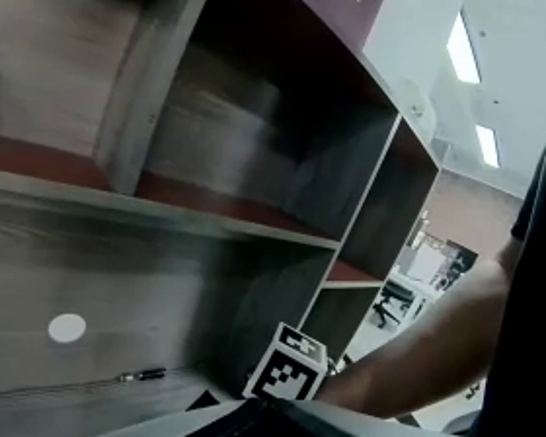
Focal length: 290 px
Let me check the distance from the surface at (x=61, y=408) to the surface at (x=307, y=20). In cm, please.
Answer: The distance from the surface at (x=61, y=408) to the surface at (x=307, y=20) is 56.6 cm.
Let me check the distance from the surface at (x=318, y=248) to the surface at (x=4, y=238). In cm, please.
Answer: The distance from the surface at (x=318, y=248) to the surface at (x=4, y=238) is 40.9 cm.
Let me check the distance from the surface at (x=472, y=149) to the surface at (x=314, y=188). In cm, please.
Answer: The distance from the surface at (x=472, y=149) to the surface at (x=314, y=188) is 520.9 cm.
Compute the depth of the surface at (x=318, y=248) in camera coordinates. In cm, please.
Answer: The surface at (x=318, y=248) appears at a camera distance of 44.4 cm.
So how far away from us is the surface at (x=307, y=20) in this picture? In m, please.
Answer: Relative to the camera, the surface at (x=307, y=20) sits at a depth of 0.262 m.
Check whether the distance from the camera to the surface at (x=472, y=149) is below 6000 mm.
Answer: Yes
